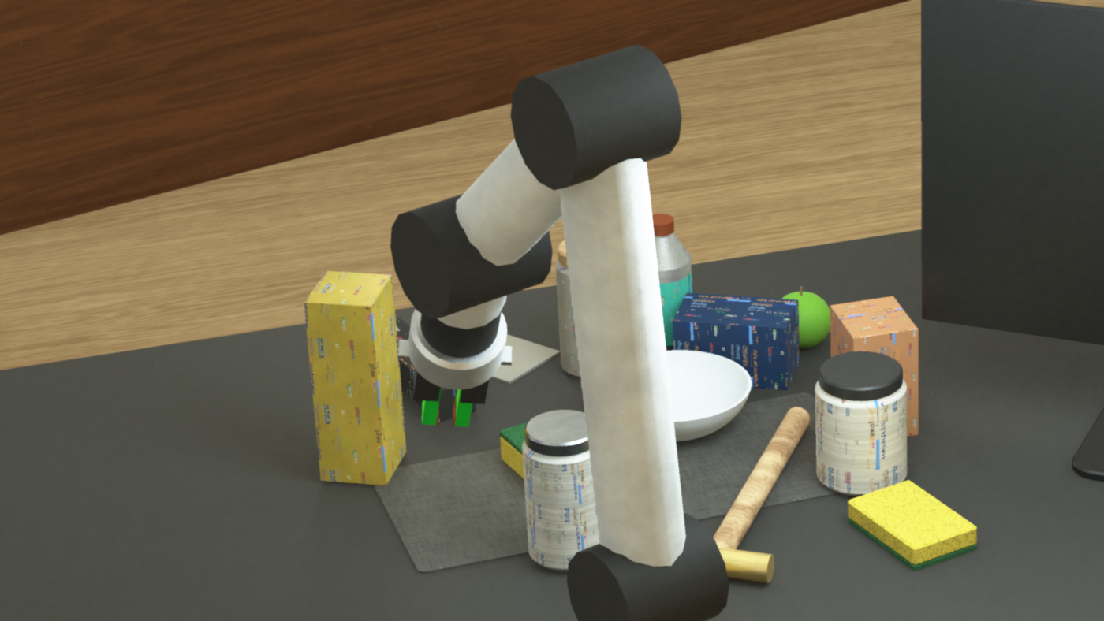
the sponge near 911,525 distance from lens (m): 3.12
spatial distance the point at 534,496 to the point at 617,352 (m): 0.47
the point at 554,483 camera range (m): 3.08
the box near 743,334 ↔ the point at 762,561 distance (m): 0.41
